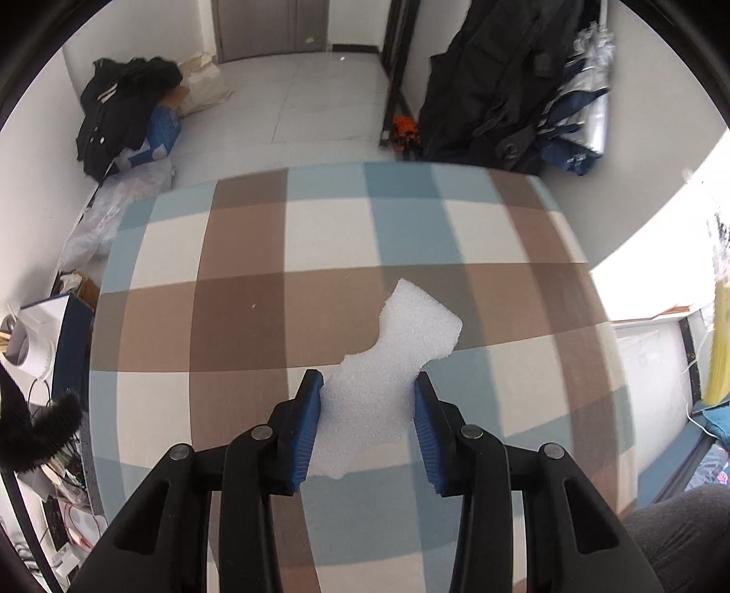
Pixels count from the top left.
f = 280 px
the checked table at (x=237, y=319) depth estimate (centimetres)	16.3
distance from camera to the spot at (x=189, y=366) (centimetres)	14.8
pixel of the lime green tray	Lime green tray not found
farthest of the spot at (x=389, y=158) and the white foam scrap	spot at (x=389, y=158)
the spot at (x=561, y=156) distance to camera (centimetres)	23.9
